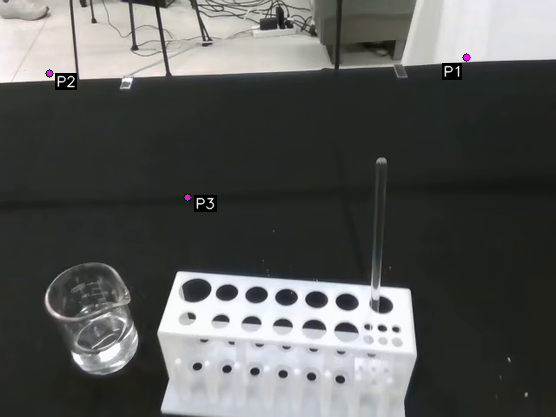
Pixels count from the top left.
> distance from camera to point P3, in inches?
29.1 in
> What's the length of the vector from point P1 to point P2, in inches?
79.9 in
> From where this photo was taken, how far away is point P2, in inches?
104.3 in
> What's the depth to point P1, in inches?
60.4 in
